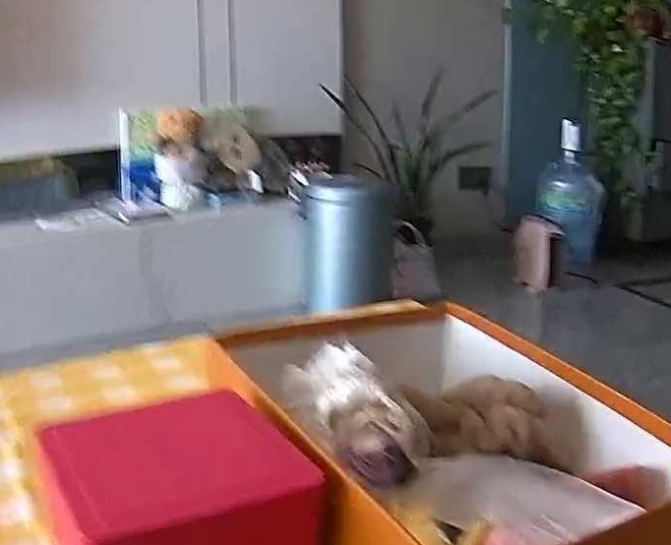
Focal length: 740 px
Depth order question: does point (271,151) come after point (223,519) going away from the camera?
a: No
b: Yes
Answer:
b
What's the camera's distance to point (653,85)?
a: 2.70 m
b: 1.41 m
c: 5.16 m
Answer:
a
Depth of point (351,54) from the viewer?
a: 2.34 m
b: 1.26 m
Answer:
a
Of point (643,514) and point (522,459), which one is farther from the camera?
a: point (643,514)
b: point (522,459)
Answer:
b
How far is point (520,118) from me, looking through this camera?
a: 2.75 m
b: 6.03 m
Answer:
a
